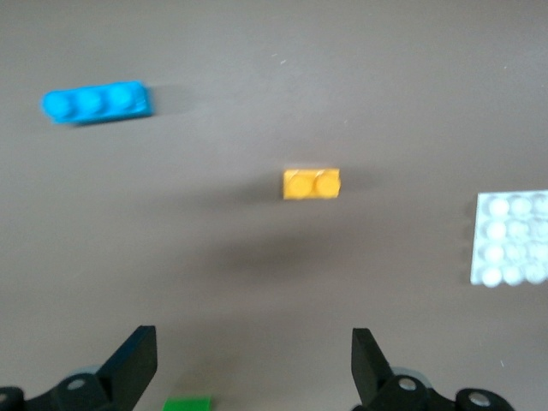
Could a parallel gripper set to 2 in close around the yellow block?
Yes.

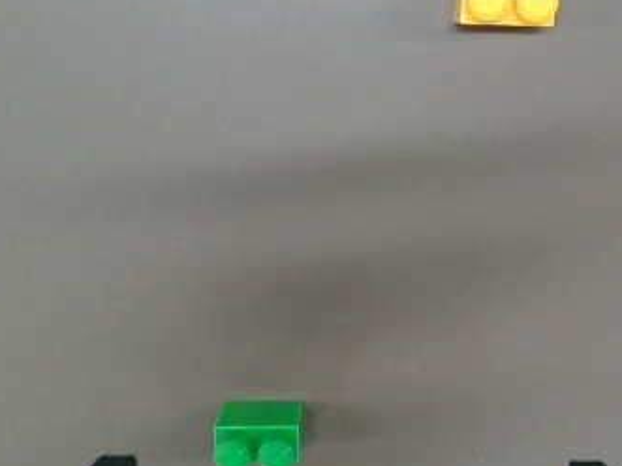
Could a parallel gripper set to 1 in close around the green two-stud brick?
No.

